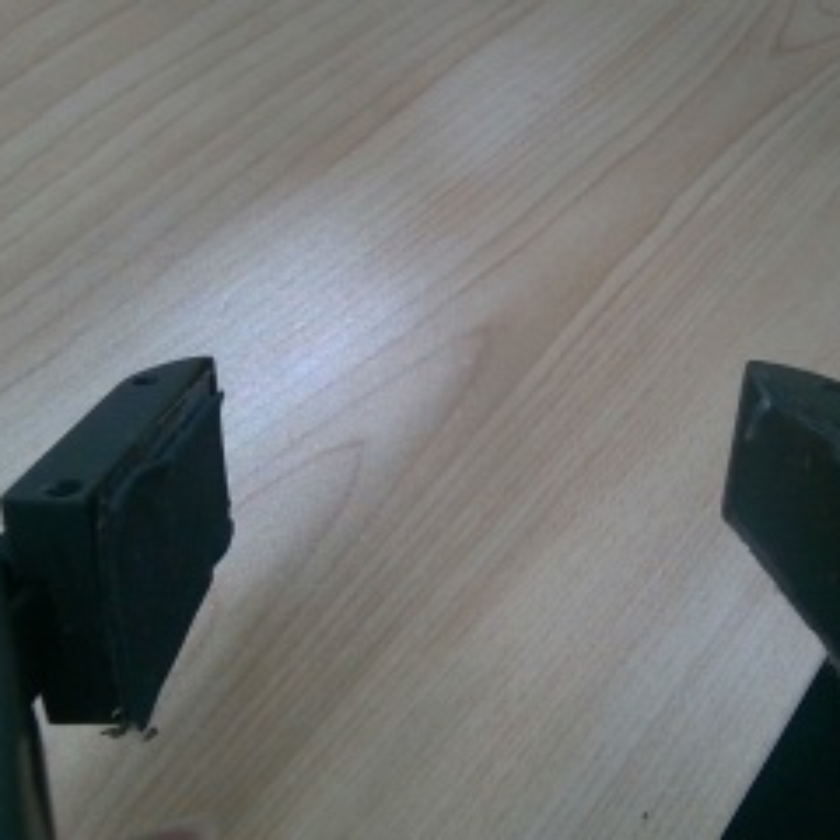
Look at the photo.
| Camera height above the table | 15 centimeters. |
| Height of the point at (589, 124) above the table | 0 centimeters. |
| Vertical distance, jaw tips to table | 5 centimeters. |
